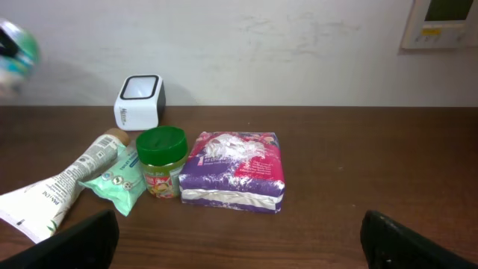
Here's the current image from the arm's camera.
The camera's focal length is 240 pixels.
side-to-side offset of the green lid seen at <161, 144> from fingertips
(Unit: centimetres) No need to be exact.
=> left 10
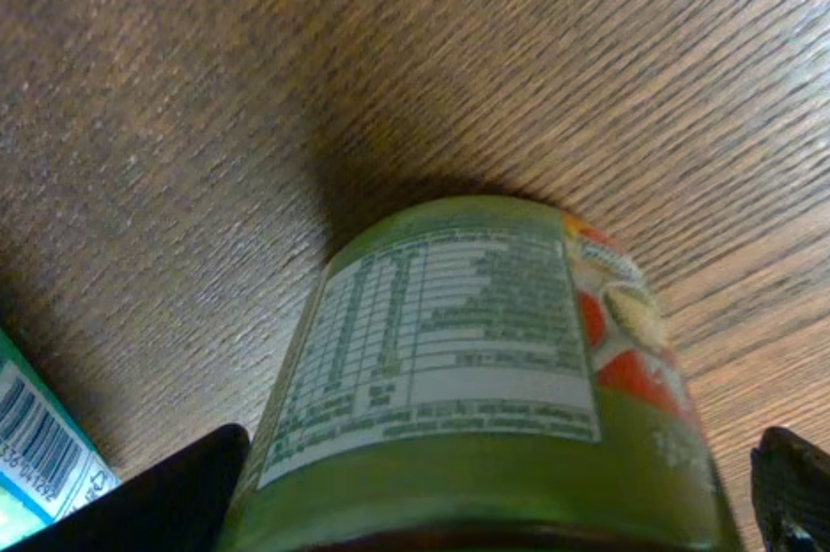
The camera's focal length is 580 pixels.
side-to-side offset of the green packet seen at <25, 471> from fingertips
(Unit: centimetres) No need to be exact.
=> left 9
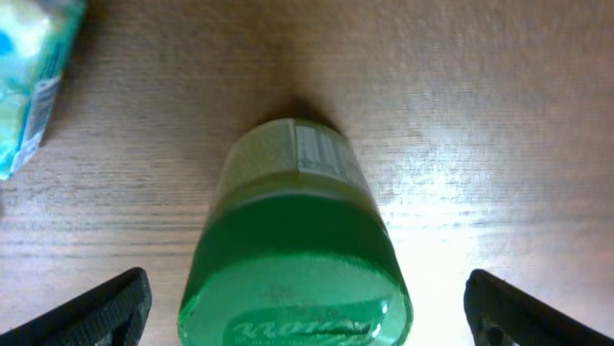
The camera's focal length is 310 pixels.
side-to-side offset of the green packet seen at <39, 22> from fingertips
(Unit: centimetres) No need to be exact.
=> left 8
